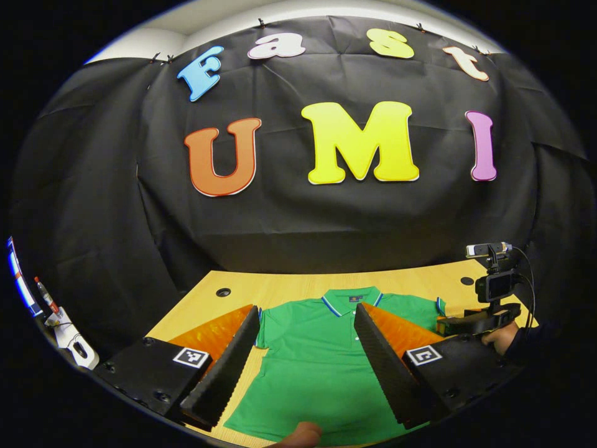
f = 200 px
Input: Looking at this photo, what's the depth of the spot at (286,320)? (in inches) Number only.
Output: 18.2
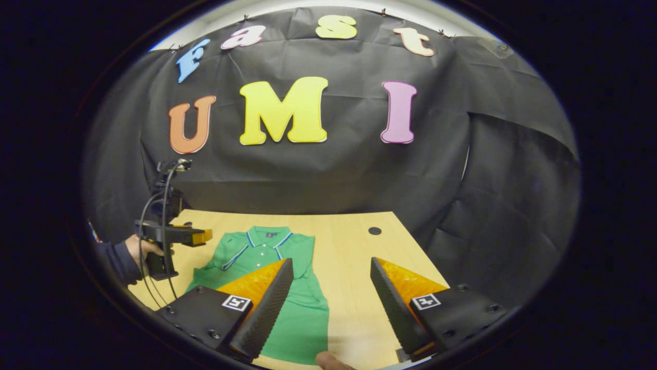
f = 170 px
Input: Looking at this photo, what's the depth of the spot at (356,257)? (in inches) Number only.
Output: 19.2
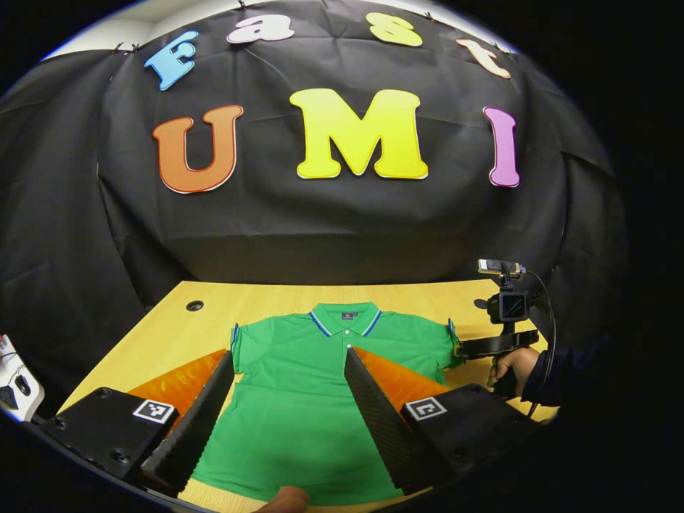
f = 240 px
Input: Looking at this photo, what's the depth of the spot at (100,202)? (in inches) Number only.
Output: 16.7
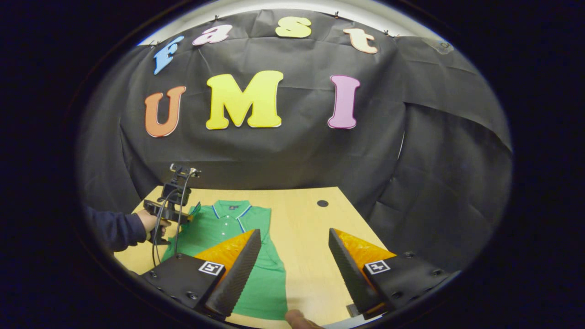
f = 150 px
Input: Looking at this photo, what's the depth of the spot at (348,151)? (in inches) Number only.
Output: 28.5
